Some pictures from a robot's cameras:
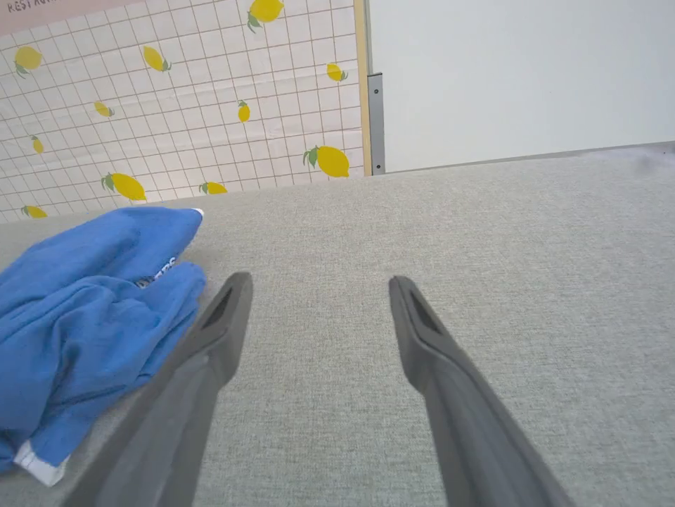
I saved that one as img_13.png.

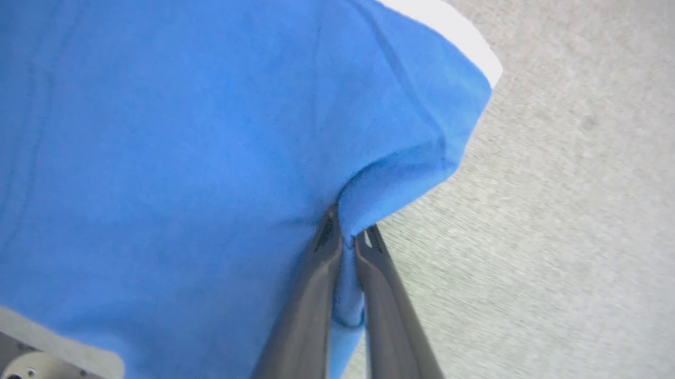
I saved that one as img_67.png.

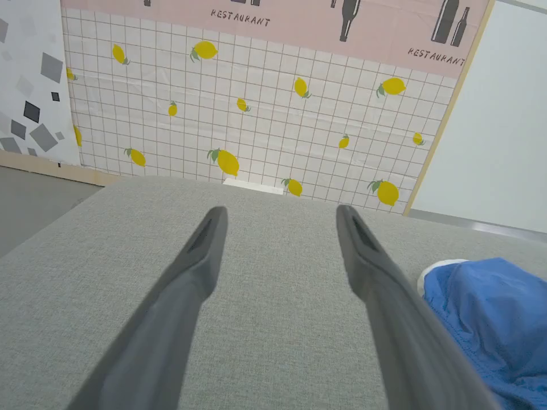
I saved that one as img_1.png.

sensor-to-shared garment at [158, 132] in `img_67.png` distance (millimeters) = 104
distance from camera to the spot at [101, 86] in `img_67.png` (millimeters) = 101
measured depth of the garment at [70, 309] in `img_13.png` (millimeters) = 163
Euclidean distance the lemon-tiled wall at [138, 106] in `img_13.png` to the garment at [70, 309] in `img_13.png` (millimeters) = 833
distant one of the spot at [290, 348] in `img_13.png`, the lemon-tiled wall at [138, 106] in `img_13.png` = lemon-tiled wall at [138, 106] in `img_13.png`
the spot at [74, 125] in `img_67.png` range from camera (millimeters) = 102
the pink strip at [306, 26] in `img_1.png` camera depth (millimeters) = 772
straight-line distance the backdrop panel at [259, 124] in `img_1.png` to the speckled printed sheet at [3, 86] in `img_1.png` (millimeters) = 909
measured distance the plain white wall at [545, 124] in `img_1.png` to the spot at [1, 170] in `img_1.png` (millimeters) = 2125
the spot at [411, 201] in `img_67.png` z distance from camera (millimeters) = 106
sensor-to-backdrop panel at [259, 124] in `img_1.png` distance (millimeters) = 912
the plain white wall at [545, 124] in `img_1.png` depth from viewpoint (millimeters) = 1007
